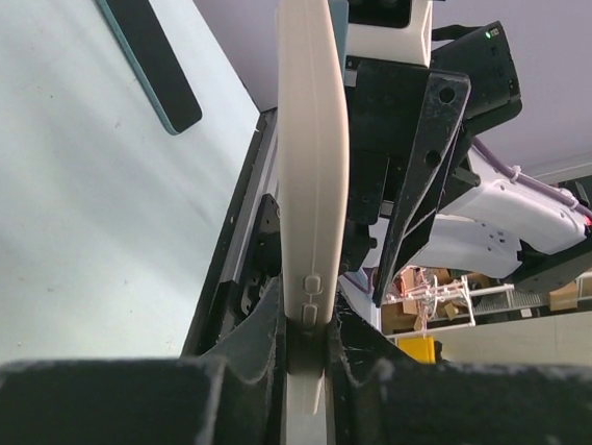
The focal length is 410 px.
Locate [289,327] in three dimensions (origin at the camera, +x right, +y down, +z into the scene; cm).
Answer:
(-0.2, 2.6, 10.1)

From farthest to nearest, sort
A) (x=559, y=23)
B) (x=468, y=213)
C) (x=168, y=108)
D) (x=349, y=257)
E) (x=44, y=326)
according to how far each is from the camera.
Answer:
(x=559, y=23), (x=349, y=257), (x=168, y=108), (x=468, y=213), (x=44, y=326)

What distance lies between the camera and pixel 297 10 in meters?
0.089

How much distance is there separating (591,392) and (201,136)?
0.495 meters

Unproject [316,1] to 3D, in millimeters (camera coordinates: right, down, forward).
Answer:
(5, -49, 91)

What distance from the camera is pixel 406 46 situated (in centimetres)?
22.2

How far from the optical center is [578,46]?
583mm

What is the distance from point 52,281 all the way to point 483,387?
31.2 cm

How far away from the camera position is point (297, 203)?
0.246 feet

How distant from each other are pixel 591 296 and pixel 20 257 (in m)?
4.428

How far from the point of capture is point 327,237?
0.080 m

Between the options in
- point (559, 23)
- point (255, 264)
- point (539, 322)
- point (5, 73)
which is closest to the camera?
point (5, 73)

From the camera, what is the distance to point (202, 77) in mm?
525

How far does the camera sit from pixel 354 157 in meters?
0.245

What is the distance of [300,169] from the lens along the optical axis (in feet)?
0.235

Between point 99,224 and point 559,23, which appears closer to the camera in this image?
point 99,224

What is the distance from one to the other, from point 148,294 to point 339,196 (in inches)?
12.72

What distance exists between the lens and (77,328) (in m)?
0.291

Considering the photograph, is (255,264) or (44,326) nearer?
(44,326)

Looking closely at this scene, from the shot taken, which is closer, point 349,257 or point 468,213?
point 468,213

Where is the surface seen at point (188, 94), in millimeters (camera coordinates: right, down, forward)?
(-123, -147, 477)

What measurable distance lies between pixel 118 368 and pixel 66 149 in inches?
13.16

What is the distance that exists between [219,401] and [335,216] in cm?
4.3
